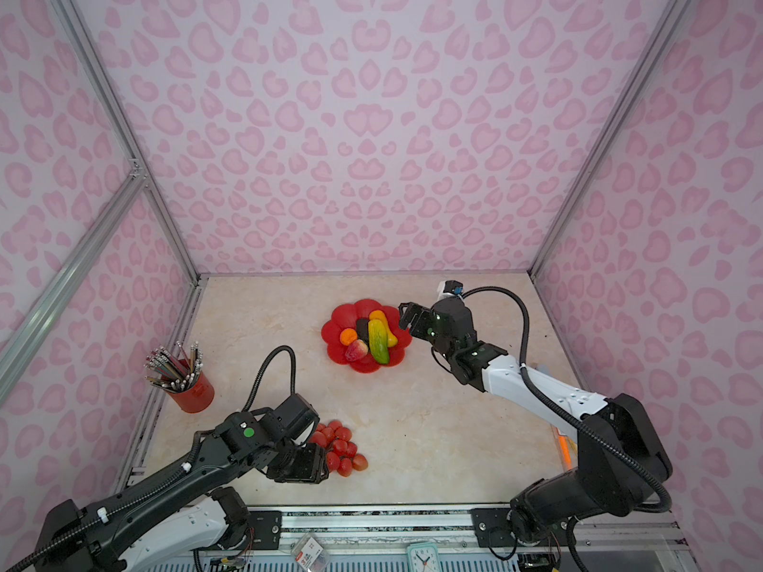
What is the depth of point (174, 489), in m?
0.462
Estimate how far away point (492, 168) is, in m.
0.982
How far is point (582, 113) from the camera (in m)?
0.878
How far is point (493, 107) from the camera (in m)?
0.874
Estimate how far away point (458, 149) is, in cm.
94.7
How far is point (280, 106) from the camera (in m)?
0.864
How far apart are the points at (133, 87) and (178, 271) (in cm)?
54.1
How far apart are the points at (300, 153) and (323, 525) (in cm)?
89.8
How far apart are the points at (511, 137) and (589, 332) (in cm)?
58.2
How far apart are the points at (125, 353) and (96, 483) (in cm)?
29.9
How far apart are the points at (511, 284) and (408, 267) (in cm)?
35.3
